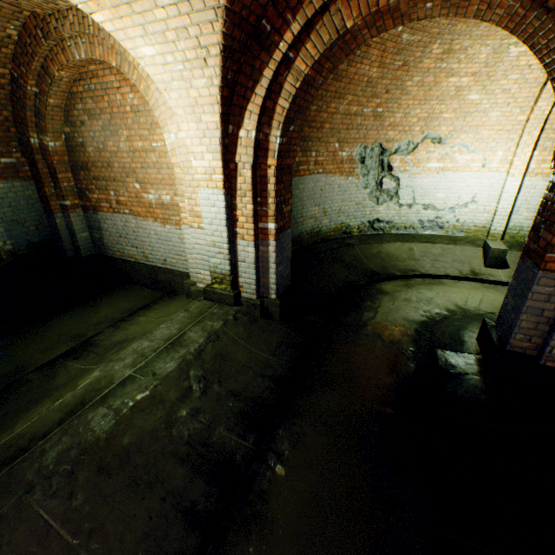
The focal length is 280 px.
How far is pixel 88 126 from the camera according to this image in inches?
210

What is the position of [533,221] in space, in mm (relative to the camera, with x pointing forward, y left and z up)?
(3396, -3136, 685)

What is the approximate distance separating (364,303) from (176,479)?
4.38m

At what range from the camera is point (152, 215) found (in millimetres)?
5535

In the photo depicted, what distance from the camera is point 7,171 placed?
18.3ft

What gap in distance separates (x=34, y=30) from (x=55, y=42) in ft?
1.10

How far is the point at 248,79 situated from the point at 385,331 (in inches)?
168

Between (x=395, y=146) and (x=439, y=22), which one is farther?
(x=395, y=146)

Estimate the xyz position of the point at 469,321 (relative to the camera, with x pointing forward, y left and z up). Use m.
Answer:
(4.86, -3.37, -0.77)

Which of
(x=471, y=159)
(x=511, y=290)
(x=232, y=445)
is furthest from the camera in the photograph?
(x=471, y=159)

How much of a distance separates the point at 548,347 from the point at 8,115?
30.7 feet

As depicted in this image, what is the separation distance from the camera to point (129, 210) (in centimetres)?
574

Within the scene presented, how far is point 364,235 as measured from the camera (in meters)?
7.71

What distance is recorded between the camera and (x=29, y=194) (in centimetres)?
598

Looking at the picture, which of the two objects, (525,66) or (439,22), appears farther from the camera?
(525,66)

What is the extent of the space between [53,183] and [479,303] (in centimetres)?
935

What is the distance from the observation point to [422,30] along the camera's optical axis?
4.71 meters

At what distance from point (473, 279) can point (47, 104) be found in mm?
9611

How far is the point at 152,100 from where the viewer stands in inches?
165

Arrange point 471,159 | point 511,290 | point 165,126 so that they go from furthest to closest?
point 471,159
point 165,126
point 511,290

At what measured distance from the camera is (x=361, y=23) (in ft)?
9.65

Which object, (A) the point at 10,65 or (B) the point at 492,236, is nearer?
(A) the point at 10,65

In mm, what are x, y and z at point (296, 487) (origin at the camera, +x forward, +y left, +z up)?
(2600, -175, -1970)
